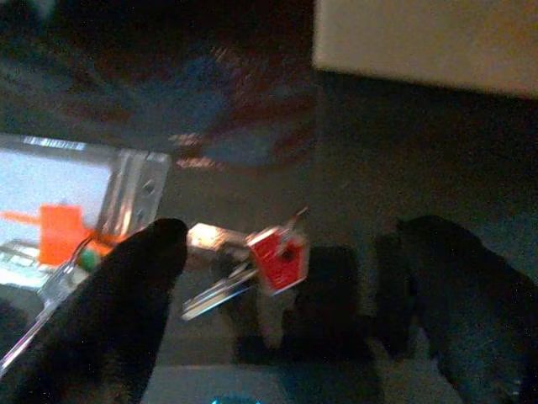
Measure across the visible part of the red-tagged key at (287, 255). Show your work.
Actual size ≈ 2.0 cm
Endpoints: (257, 266), (308, 248)
Apparent size = √((308 - 257)² + (266 - 248)²) = 54 px
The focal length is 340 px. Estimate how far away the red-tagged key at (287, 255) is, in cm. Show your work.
Depth = focal length · actual size / apparent size = 340 · 2.0 / 54 = 12.6 cm
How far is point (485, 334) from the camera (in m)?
0.06
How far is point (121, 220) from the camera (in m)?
0.13
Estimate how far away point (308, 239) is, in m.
0.12
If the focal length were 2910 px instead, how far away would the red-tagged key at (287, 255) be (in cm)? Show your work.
Depth = focal length · actual size / apparent size = 2910 · 2.0 / 54 = 107.8 cm
